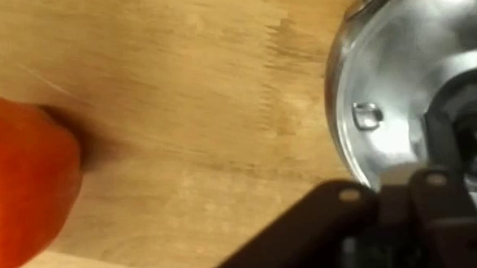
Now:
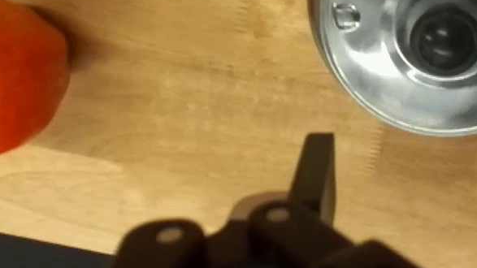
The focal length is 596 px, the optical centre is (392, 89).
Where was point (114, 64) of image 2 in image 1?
[130, 164]
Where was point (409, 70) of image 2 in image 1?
hidden
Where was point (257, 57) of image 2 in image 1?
[280, 155]
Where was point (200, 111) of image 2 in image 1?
[219, 212]
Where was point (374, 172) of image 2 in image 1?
out of view
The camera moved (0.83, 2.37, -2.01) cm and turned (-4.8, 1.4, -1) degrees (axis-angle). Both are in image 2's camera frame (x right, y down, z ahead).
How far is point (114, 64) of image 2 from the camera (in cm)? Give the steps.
In image 1: (130, 164)
Lens distortion: small
Without the rotation = (130, 164) rotated by (4.8, -1.4, 1) degrees = (113, 110)
Shift in y = 110 - 64 = 46 px
Pixels from centre = 110 - 89 = 21 px
Depth = (focal length × move down - pixels from centre × move ahead) / shift = (596 × 2.37 - 21 × (-2.01)) / 46 = (1412.52 - (-42.21)) / 46 = 1454.73 / 46 = 31.6 cm
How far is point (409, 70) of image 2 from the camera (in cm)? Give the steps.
In image 1: hidden, so can't triangulate
Depth ≈ 22.4 cm
